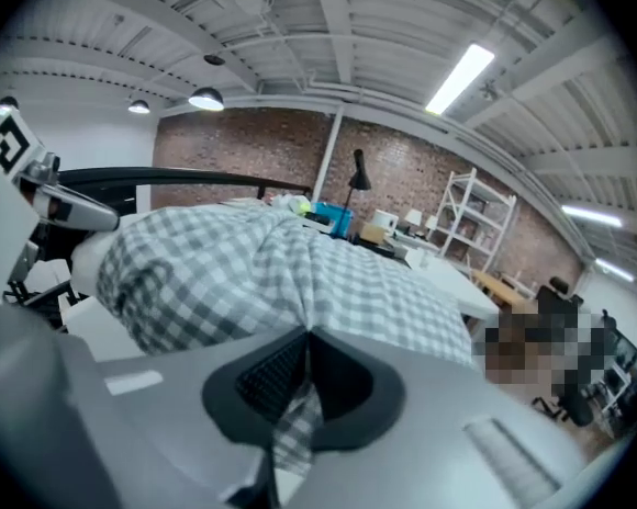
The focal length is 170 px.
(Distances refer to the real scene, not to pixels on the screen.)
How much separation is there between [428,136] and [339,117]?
154.7cm

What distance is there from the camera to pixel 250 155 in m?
2.93

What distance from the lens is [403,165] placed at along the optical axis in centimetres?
244.1

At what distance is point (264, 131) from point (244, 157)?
687 mm

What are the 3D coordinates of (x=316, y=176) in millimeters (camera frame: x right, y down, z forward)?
(-20, -1422, 2822)

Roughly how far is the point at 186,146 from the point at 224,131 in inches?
57.80

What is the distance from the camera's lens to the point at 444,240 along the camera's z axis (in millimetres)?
2626

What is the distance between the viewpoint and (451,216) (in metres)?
2.46

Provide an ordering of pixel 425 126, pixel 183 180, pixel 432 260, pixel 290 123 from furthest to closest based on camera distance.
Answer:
pixel 290 123 > pixel 425 126 > pixel 432 260 > pixel 183 180

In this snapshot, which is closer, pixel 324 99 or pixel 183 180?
pixel 183 180

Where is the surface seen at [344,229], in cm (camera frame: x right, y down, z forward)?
(17.4, -16.6, 110.0)

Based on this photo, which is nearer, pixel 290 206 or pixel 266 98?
pixel 290 206

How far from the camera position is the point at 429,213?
2578 millimetres

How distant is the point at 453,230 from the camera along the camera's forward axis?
6.559 ft

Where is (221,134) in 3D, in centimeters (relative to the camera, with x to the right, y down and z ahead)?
(-219.8, -275.6, 290.5)

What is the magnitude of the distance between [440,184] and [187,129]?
606.8cm

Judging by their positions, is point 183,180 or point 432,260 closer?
point 183,180

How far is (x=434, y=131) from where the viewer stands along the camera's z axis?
2.09 m

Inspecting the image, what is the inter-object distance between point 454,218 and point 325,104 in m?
3.04

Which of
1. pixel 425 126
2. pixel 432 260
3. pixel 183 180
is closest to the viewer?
pixel 183 180

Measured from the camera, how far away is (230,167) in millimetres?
3107

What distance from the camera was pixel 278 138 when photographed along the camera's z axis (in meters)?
2.73

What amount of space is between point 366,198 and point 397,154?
932 millimetres
